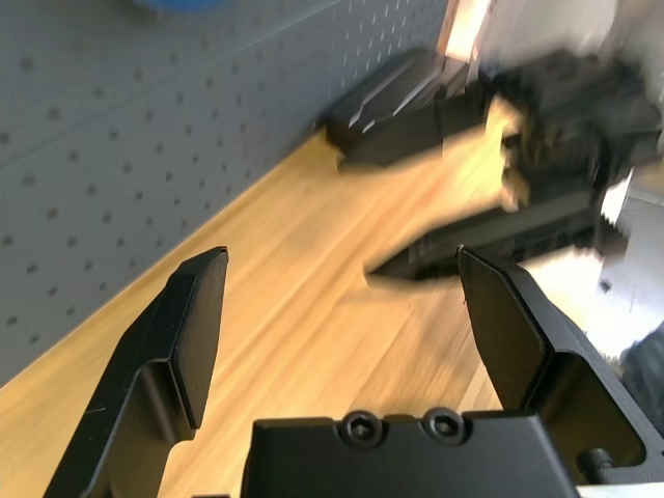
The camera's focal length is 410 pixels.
Query: Which one's further back, the spot at pixel [198, 244] or the spot at pixel [168, 385]?
Result: The spot at pixel [198, 244], it's more distant.
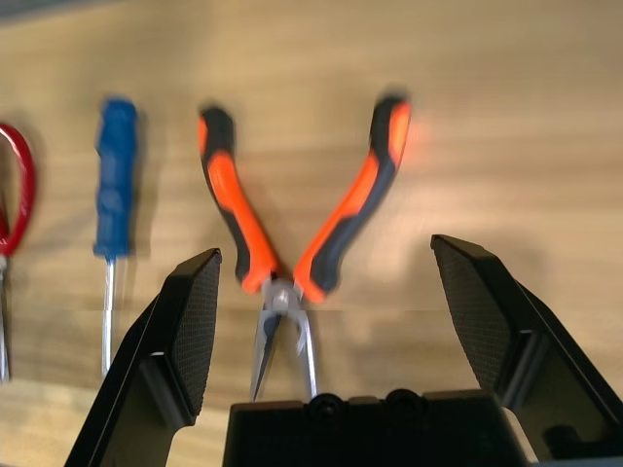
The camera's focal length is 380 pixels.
Query: Which one's further back, the spot at pixel [443, 413] or the spot at pixel [273, 235]?
Result: The spot at pixel [273, 235], it's more distant.
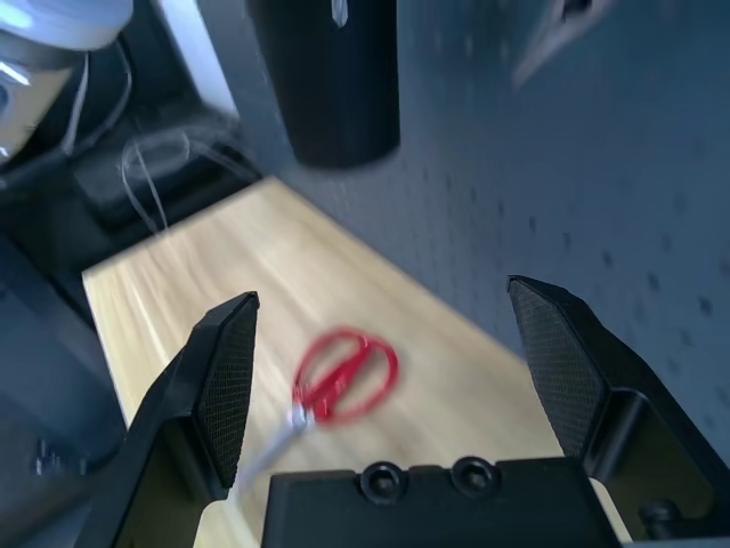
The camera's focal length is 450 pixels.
Query: Which one's further back, the spot at pixel [643, 104] or the spot at pixel [483, 428]?
Result: The spot at pixel [483, 428], it's more distant.
